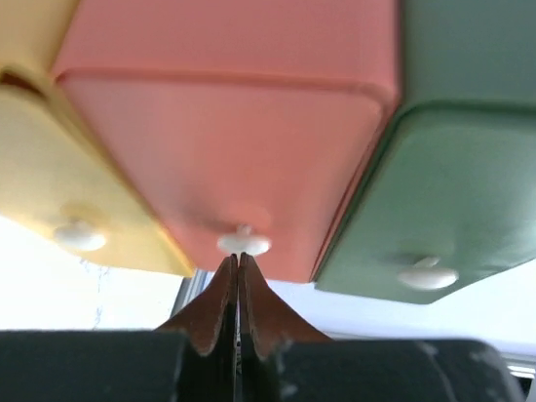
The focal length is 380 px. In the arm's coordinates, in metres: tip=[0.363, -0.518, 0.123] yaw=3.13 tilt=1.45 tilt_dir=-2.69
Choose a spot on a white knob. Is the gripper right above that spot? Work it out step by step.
White knob: at (77, 235)
Where the gripper would land: (238, 263)
Offset right in the picture ≈ 0.000 m
Offset up in the picture ≈ 0.008 m
Picture right, in the arm's axes = (cos(yaw), sin(yaw)) = (cos(3.13), sin(3.13)) = (-1.000, 0.012)
Picture up, in the arm's axes = (-sin(yaw), cos(yaw)) = (-0.012, -1.000)
Move = offset right × picture right + offset up × picture up = 0.000 × (-1.000, 0.012) + 0.008 × (-0.012, -1.000) = (0.000, -0.008) m
Goal = tip + move = (0.363, -0.518) + (0.000, -0.008) = (0.363, -0.526) m
Distance to move = √(0.000² + (-0.008)²) = 0.008 m
Lined up (within 0.02 m)? 0.008 < 0.02, so yes
